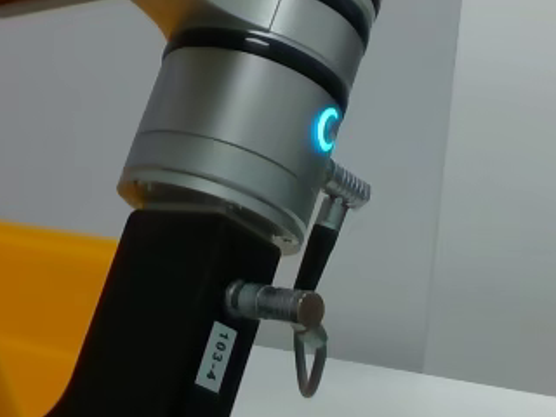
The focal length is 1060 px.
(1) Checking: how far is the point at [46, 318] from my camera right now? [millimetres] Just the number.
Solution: 513
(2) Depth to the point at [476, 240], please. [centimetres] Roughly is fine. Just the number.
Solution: 240
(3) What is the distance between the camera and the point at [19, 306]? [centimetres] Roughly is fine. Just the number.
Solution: 52
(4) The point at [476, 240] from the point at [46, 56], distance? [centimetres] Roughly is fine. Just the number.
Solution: 166
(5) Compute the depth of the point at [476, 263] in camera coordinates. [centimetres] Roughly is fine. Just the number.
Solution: 240
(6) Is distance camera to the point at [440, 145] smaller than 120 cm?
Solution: yes
